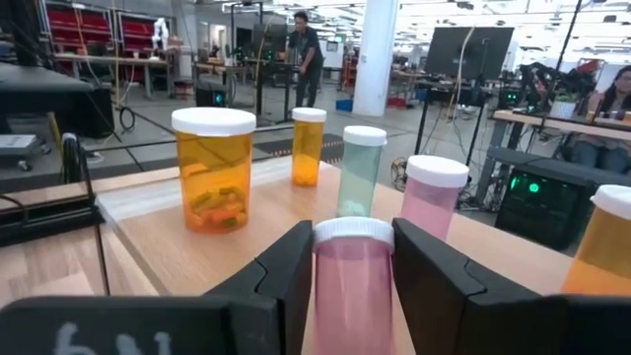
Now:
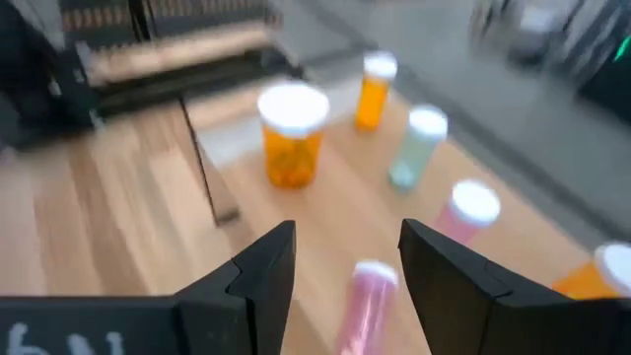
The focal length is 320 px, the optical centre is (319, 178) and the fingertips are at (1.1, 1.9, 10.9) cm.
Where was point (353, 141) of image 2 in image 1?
[292, 195]
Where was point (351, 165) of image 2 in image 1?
[291, 211]
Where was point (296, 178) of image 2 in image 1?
[222, 218]
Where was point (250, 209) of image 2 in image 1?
[160, 258]
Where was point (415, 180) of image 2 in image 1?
[367, 212]
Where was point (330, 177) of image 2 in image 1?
[267, 219]
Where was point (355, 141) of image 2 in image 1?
[294, 195]
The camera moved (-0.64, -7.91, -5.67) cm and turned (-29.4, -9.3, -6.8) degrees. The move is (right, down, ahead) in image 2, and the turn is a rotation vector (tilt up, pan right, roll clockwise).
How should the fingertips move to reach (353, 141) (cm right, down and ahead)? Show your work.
Match in image 1: (292, 195)
Lens distortion: small
Corrected for the turn = (292, 195) rotated by (29.4, 9.3, 6.8) degrees = (354, 19)
Disparity in y = 19 - 141 = -122 px
Pixels from centre = 19 - 178 = -159 px
Depth = (focal length * move down - pixels from centre * move ahead) / disparity = (320 * (-7.91) - (-159) * (-5.67)) / (-122) = (-2531.2 - 901.53) / (-122) = -3432.73 / (-122) = 28.1 cm
Right of the camera = (x - centre x) * depth / focal length = (353 - 319) * 28.1 / 320 = 3.0 cm
Down from the camera = (y - centre y) * depth / focal length = (141 - 178) * 28.1 / 320 = -3.2 cm
Offset = (right, down, depth) - fingertips = (3.0, -3.2, 28.1) - (1.1, 1.9, 10.9) = (1.9, -5.1, 17.2) cm
Between the fingers? no
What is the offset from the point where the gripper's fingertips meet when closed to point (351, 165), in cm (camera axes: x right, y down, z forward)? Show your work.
Match in image 1: (291, 211)
Lens distortion: small
Corrected for the turn = (291, 211) rotated by (29.4, 9.3, 6.8) degrees = (351, 38)
Disparity in y = 38 - 165 = -127 px
Pixels from centre = 38 - 178 = -140 px
Depth = (focal length * move down - pixels from centre * move ahead) / disparity = (320 * (-7.91) - (-140) * (-5.67)) / (-127) = (-2531.2 - 793.8) / (-127) = -3325 / (-127) = 26.2 cm
Right of the camera = (x - centre x) * depth / focal length = (351 - 319) * 26.2 / 320 = 2.6 cm
Down from the camera = (y - centre y) * depth / focal length = (165 - 178) * 26.2 / 320 = -1.1 cm
Offset = (right, down, depth) - fingertips = (2.6, -1.1, 26.2) - (1.1, 1.9, 10.9) = (1.5, -3.0, 15.3) cm
Between the fingers? no
